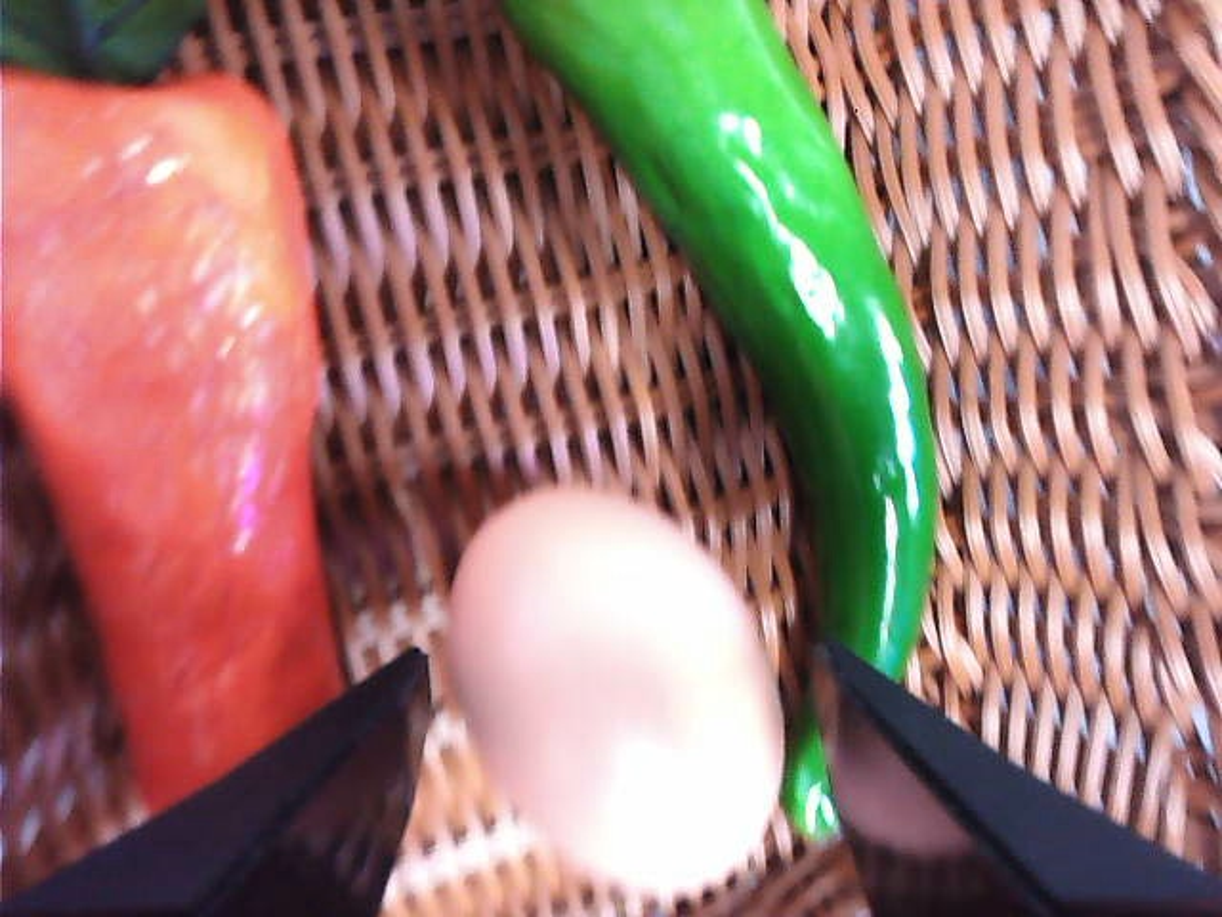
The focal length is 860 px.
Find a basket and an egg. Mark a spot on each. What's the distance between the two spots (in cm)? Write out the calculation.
Basket: at (535, 362), depth ≈ 14.5 cm
Egg: at (613, 709), depth ≈ 11.3 cm
Offset across the image ≈ 5.1 cm
Depth offset = 14.5 − 11.3 = 3.2 cm
Straight-line distance = √(offset across the image² + depth offset²) = √(5.1² + 3.2²) = 6.0 cm
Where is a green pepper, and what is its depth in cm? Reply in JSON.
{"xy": [812, 342], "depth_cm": 12.9}
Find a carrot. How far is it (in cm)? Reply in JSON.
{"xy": [165, 442], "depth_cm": 10.1}
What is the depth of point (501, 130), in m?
0.142
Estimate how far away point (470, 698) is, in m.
0.120
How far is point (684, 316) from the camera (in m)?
0.152
